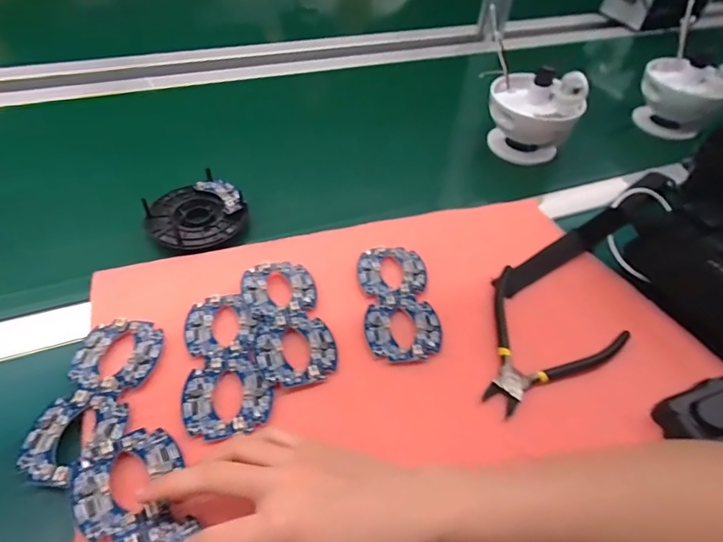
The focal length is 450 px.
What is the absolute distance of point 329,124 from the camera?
1.217 m

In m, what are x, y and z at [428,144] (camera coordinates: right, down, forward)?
(0.171, -0.321, 1.135)

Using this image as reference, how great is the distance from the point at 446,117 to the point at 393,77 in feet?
0.550

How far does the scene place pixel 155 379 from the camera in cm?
34.4

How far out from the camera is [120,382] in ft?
1.108

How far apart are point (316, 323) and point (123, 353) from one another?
6.09 inches

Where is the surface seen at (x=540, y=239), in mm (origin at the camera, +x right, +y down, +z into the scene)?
(195, -34, 486)

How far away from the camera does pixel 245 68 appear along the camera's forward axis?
1117 mm

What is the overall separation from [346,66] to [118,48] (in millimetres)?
780

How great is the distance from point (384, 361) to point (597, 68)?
1.159 m

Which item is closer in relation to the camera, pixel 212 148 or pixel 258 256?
pixel 258 256

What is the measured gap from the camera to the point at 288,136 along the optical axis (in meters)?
1.244

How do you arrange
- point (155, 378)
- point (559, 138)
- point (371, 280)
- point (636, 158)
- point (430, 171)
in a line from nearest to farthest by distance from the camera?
1. point (155, 378)
2. point (371, 280)
3. point (559, 138)
4. point (636, 158)
5. point (430, 171)

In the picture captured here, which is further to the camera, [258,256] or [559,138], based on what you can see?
[559,138]

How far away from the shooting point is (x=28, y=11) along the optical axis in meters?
1.259

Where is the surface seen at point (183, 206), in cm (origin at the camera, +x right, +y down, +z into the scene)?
(-19.2, -7.0, 48.2)

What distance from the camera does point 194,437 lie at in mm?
317

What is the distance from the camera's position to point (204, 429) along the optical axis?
0.321 meters

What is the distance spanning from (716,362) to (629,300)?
8.3 centimetres

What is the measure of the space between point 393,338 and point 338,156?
969 millimetres

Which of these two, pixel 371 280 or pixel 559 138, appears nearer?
pixel 371 280

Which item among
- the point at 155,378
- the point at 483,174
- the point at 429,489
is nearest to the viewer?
the point at 429,489

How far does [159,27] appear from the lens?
53.51 inches
